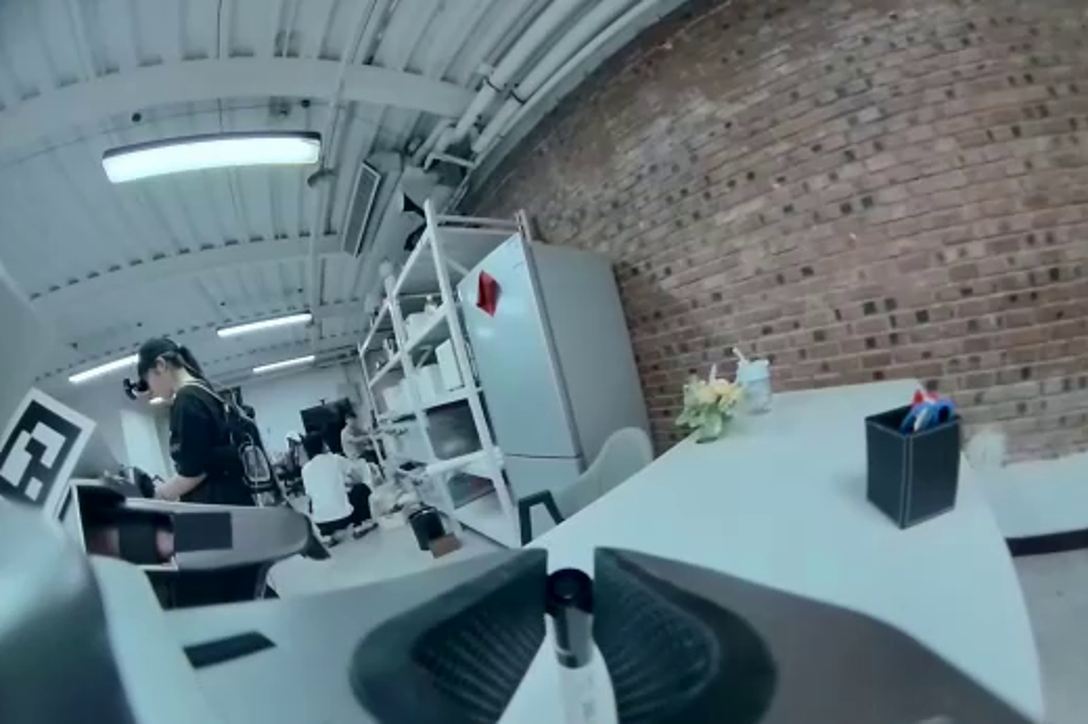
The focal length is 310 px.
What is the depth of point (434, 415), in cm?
221.3
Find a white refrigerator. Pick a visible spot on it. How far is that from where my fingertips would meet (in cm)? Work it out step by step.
Where the fingertips would meet: pixel (552, 536), depth ≈ 10.7 cm
White refrigerator: pixel (555, 360), depth ≈ 112.8 cm
Ahead = object depth - fingertip depth = 112.8 - 10.7 = 102.1 cm
Right of the fingertips ≈ -5.3 cm
Down from the fingertips ≈ -15.0 cm
Straight-line distance = √(ahead² + right² + down²) = √(102.1² + (-5.3)² + (-15.0)²) = 103.3 cm
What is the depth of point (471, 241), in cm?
167.8
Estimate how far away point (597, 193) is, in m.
1.500
